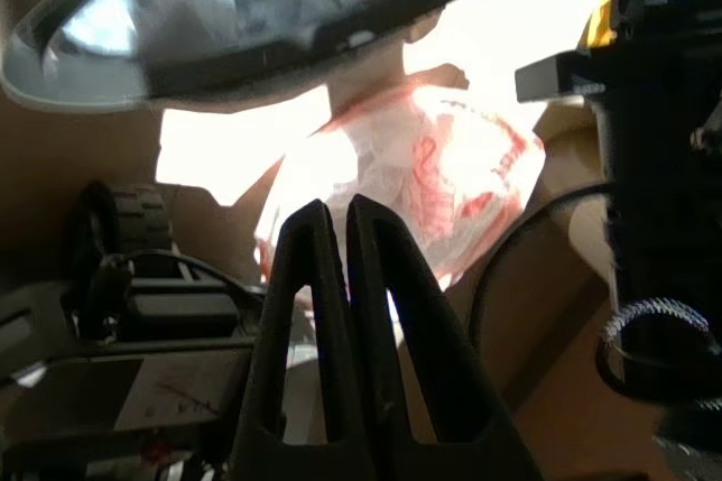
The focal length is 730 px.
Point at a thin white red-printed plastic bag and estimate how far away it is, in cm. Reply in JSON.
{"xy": [422, 149], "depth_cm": 78.8}
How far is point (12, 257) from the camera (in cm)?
71.6
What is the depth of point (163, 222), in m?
0.661
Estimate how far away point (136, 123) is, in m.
0.693
